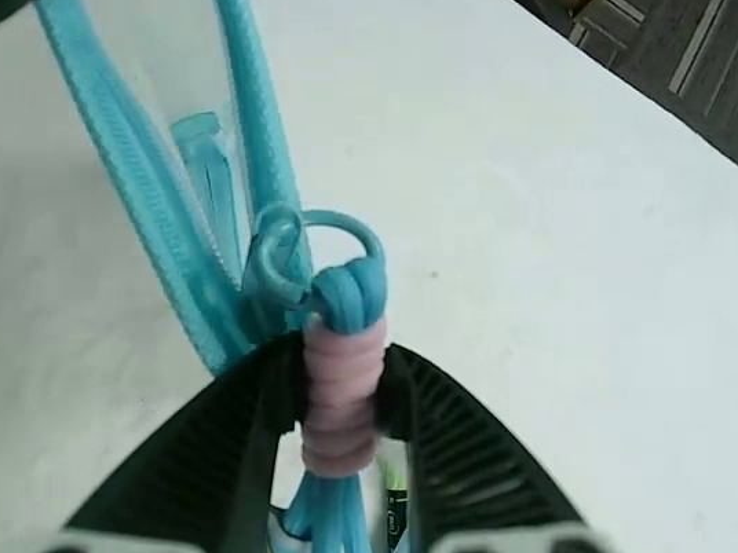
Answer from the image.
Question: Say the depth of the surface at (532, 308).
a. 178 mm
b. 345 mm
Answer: b.

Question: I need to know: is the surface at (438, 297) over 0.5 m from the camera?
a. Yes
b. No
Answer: b.

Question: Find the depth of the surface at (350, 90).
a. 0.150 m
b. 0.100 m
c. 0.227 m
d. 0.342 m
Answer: d.

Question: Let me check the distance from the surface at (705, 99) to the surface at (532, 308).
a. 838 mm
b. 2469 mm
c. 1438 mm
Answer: c.

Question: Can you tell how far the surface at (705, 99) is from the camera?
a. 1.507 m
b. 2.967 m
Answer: a.

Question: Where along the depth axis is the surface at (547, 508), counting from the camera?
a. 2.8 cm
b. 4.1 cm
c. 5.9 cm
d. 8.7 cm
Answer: d.

